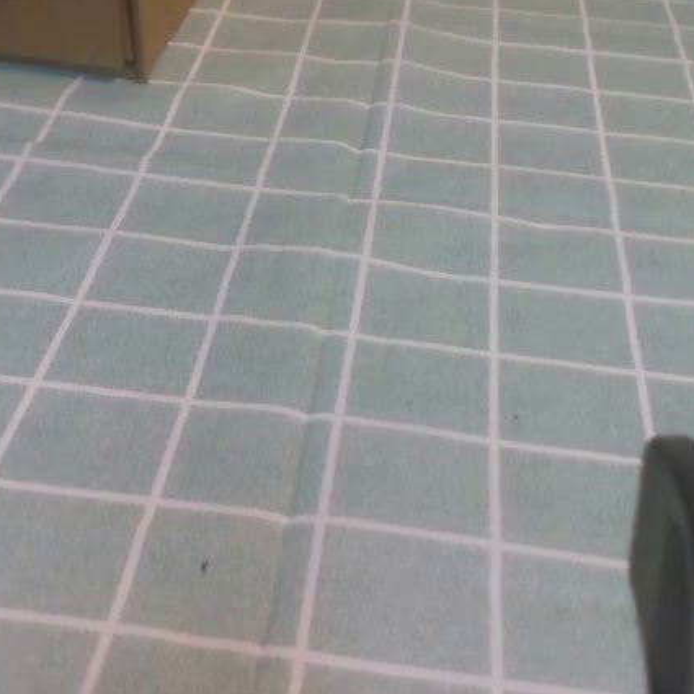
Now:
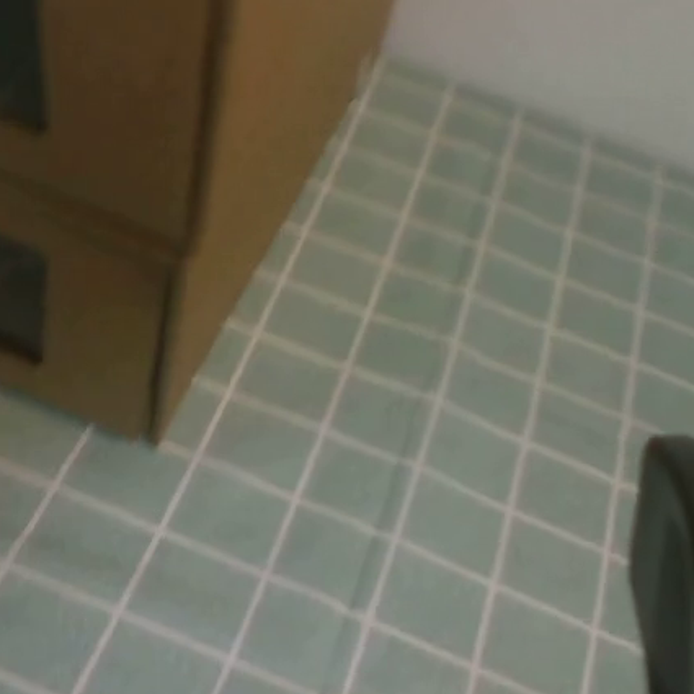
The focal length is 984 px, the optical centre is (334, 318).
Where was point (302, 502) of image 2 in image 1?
[296, 97]
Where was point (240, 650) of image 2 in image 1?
[264, 182]
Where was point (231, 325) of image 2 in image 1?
[196, 10]
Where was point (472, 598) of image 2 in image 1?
[478, 131]
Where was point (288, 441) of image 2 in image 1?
[271, 66]
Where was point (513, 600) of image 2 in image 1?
[518, 128]
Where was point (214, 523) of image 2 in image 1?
[215, 117]
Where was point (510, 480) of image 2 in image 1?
[491, 63]
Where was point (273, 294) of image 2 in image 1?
out of view
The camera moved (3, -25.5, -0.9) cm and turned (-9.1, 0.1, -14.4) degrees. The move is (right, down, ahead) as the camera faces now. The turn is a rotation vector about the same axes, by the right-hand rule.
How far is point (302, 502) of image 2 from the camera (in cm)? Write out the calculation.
Same point in image 1: (296, 97)
Lens distortion: small
Without the rotation = (296, 97) rotated by (9.1, -0.1, 14.4) degrees = (372, -76)
Disparity in y = -76 - 502 = -578 px
Pixels from centre = -76 - 318 = -394 px
Depth = (focal length * move down - pixels from centre * move ahead) / disparity = (984 * (-25.5) - (-394) * (-0.9)) / (-578) = (-25092 - 354.6) / (-578) = -25446.6 / (-578) = 44.0 cm
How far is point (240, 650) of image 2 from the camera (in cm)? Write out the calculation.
Same point in image 1: (264, 182)
Lens distortion: small
Without the rotation = (264, 182) rotated by (9.1, -0.1, 14.4) degrees = (317, 5)
Disparity in y = 5 - 650 = -645 px
Pixels from centre = 5 - 318 = -313 px
Depth = (focal length * move down - pixels from centre * move ahead) / disparity = (984 * (-25.5) - (-313) * (-0.9)) / (-645) = (-25092 - 281.7) / (-645) = -25373.7 / (-645) = 39.3 cm
